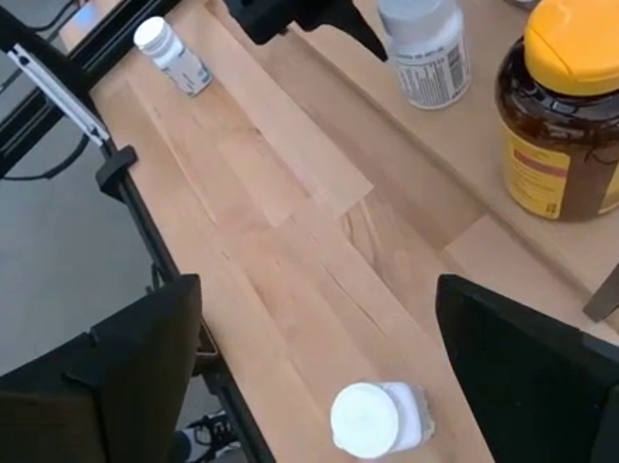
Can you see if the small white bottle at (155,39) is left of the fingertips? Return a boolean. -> true
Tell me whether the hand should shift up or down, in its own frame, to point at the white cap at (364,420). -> To aim directly at the white cap at (364,420), the end effector must shift, in its own frame, down.
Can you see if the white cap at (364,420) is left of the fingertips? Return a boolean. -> false
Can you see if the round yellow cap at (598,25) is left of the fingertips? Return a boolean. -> false
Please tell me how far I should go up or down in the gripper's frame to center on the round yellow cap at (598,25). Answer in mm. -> The TCP, moving up or down in the tool frame to center on the round yellow cap at (598,25), needs to go 63 millimeters up.
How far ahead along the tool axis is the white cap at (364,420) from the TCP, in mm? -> In the gripper's forward direction, the gap from the tips to the white cap at (364,420) measures 98 millimeters.
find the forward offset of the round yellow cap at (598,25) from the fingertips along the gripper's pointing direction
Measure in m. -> In the gripper's forward direction, the gap from the tips to the round yellow cap at (598,25) measures 0.090 meters.
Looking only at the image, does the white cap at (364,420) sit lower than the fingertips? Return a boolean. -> True.
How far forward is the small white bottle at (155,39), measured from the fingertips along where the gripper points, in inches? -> In the pointing direction, the distance still to close between the jaws and the small white bottle at (155,39) is 15.7 inches.
